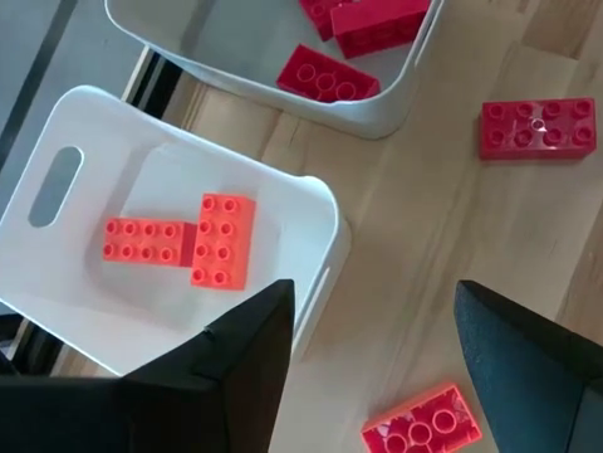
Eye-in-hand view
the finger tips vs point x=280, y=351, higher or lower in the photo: higher
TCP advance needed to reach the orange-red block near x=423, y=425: 8.7 centimetres
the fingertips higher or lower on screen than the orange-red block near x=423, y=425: higher
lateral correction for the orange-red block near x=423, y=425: right 3.6 centimetres
